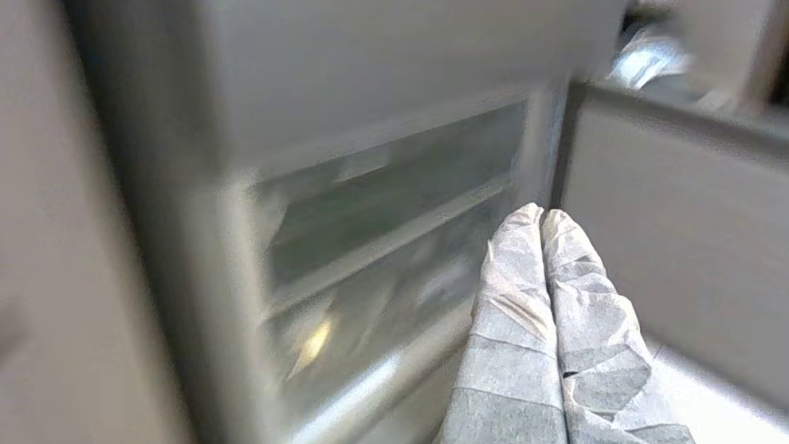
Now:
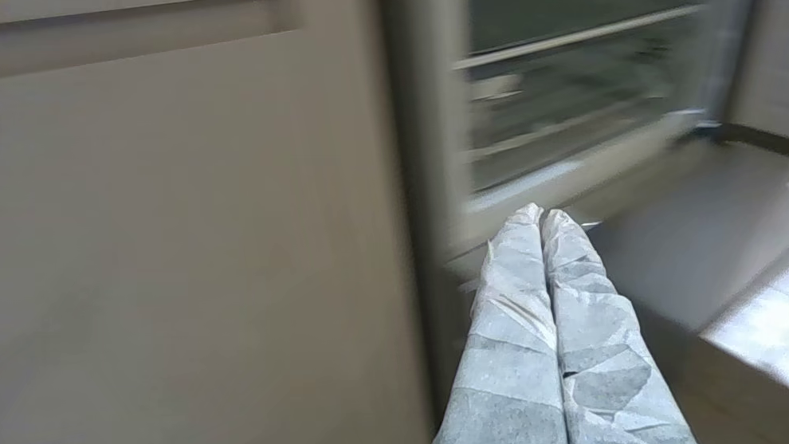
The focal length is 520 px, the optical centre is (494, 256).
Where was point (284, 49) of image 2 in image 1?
[20, 337]
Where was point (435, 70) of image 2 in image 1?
[237, 326]
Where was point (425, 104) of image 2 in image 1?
[229, 359]
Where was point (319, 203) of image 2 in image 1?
out of view
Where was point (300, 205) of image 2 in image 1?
out of view
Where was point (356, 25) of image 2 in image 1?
[123, 297]
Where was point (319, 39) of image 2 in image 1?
[73, 318]
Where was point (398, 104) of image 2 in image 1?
[195, 361]
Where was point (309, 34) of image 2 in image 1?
[56, 316]
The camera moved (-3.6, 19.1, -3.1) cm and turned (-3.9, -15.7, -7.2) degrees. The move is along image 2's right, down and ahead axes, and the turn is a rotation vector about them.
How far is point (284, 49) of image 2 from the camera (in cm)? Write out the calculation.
In image 1: (20, 337)
Lens distortion: small
With the camera's turn undone = (20, 337) rotated by (3.9, 15.7, 7.2) degrees = (231, 249)
Shift in y = 249 - 49 = 200 px
Pixels from centre = 249 - 256 = -7 px
Depth = (focal length × move down - pixels from centre × move ahead) / shift = (520 × 19.1 - (-7) × (-3.1)) / 200 = (9932 - 21.7) / 200 = 9910.3 / 200 = 49.6 cm
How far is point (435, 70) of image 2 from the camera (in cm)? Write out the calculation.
In image 1: (237, 326)
Lens distortion: small
With the camera's turn undone = (237, 326) rotated by (3.9, 15.7, 7.2) degrees = (393, 264)
Shift in y = 264 - 70 = 194 px
Pixels from centre = 264 - 256 = 8 px
Depth = (focal length × move down - pixels from centre × move ahead) / shift = (520 × 19.1 - 8 × (-3.1)) / 194 = (9932 - (-24.8)) / 194 = 9956.8 / 194 = 51.3 cm
